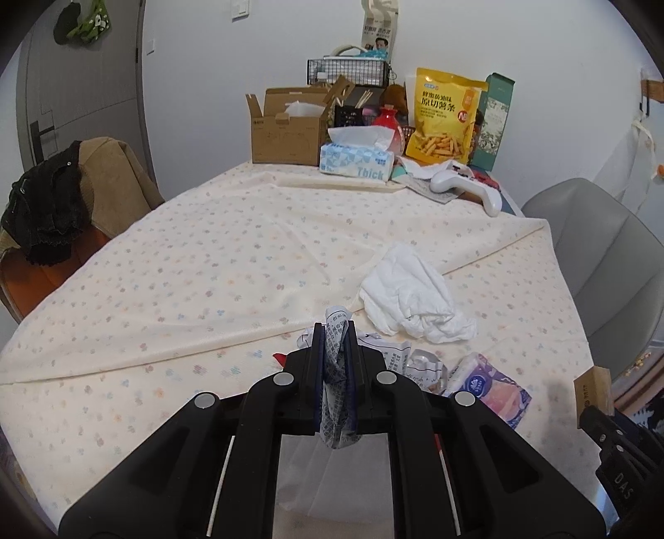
How broad is the white tissue near 404,292? Tell me briefly.
Answer:
61 mm, roughly.
How far back from the lens is the white tissue near 404,292? Tell me briefly.
Answer:
Roughly 203 mm.
